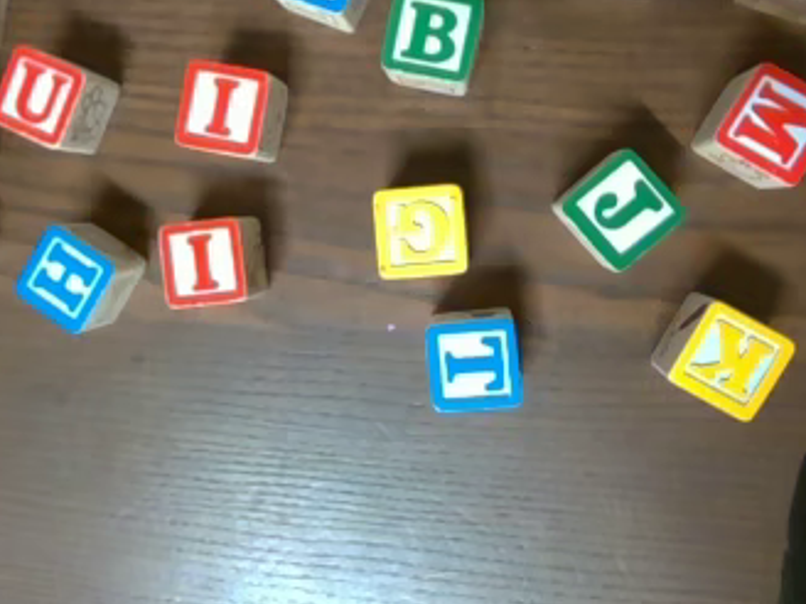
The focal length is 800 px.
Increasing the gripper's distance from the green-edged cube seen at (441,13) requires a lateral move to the left.
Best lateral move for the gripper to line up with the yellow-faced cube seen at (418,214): right.
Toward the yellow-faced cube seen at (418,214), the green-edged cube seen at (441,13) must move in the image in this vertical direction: down.
